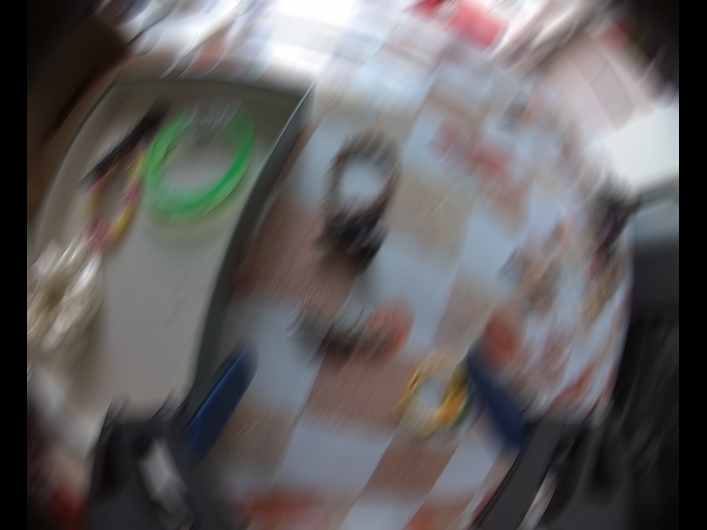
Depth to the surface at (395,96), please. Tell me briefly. About 0.177 m from the camera.
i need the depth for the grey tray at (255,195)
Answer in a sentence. It's roughly 0.122 m from the lens.
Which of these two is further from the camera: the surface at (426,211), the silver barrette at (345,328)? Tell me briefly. Farther: the surface at (426,211)
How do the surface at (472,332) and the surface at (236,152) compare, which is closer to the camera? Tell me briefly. Going with the surface at (236,152).
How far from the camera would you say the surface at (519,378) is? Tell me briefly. 0.183 m or so.
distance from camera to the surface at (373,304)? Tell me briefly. Depth: 0.158 m.
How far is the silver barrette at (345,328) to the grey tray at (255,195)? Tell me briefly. ~0.091 m
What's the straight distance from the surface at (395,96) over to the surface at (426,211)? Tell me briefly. 0.114 m or so.
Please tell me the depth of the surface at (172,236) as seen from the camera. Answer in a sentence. Its depth is about 0.128 m.
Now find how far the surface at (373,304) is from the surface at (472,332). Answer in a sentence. They're about 0.082 m apart.
